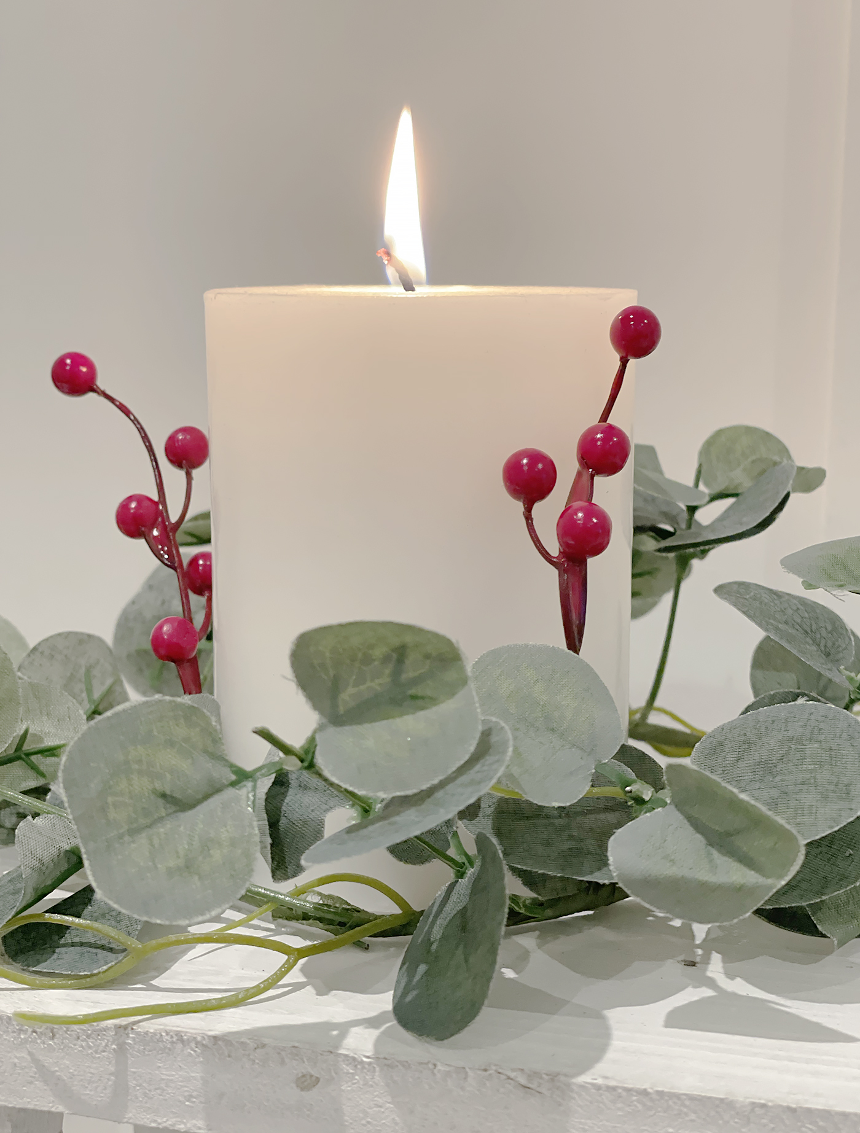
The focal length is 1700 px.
What's the range from the camera to the pink berry cluster at (594,462)? No need to be exact. 283 mm
need width of the green leaf at (160,811)
No need to be exact. 33 mm
Give an estimate of the distance between the lit candle at (398,468) and the red berry stem at (161,503). No need to be exact. 78 mm
Camera-to-green leaf at (160,811) range? No need to be exact. 247 mm
What is the maximum extent of the candle flame? No need to be exact. 33 mm
For the lit candle at (398,468), is its width over 200 mm? No
